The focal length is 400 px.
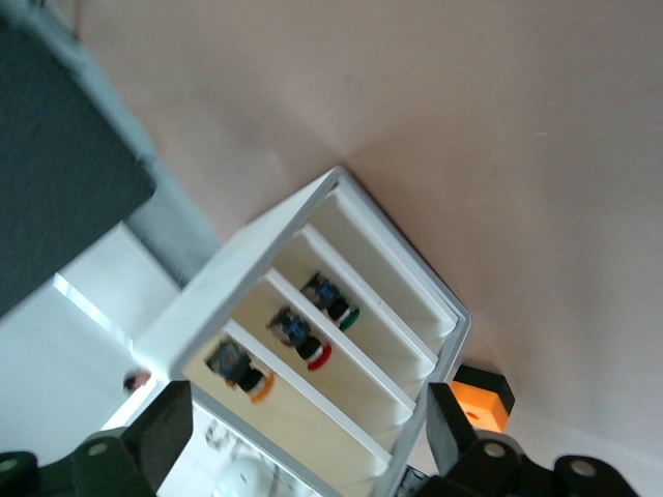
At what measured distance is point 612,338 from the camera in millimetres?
433

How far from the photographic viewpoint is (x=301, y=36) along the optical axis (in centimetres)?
38.1

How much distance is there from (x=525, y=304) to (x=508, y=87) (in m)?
0.269

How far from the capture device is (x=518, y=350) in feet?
1.798

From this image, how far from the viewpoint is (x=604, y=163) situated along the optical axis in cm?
30.7

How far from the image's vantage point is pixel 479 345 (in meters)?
0.596

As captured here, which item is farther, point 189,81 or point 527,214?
point 189,81

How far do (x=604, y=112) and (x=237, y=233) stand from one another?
60.8 centimetres

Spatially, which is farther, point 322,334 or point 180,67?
point 180,67

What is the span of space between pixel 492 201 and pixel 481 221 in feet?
0.104

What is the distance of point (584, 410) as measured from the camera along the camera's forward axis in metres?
0.562

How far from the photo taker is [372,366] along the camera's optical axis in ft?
1.502

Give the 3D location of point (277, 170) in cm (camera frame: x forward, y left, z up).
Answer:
(56.3, 8.1, 11.6)

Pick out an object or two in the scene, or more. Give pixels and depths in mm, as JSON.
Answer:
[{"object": "button", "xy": [240, 370], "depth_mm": 440}]

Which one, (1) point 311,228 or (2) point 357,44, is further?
(1) point 311,228

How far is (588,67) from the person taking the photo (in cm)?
26.8

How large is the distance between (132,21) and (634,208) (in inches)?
23.33

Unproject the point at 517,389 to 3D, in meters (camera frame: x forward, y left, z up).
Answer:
(0.625, -0.286, -0.215)
